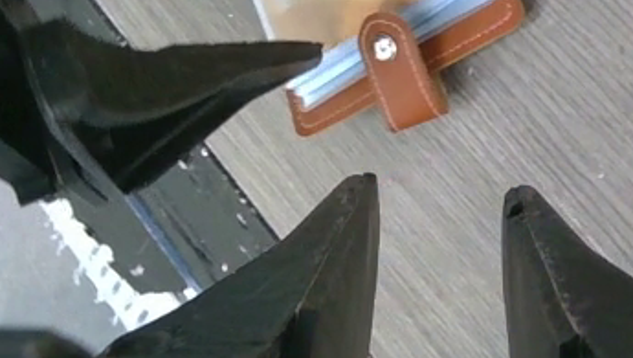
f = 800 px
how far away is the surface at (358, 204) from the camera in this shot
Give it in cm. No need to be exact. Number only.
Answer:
13
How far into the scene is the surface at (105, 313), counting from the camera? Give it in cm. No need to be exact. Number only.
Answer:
45
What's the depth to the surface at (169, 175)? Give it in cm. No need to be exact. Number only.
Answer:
39
